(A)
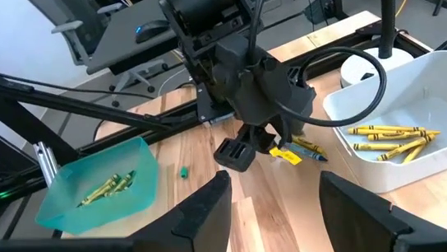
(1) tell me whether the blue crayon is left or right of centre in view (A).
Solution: right
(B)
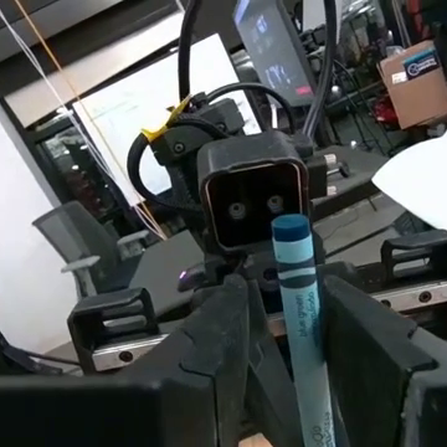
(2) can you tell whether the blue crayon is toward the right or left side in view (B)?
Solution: right
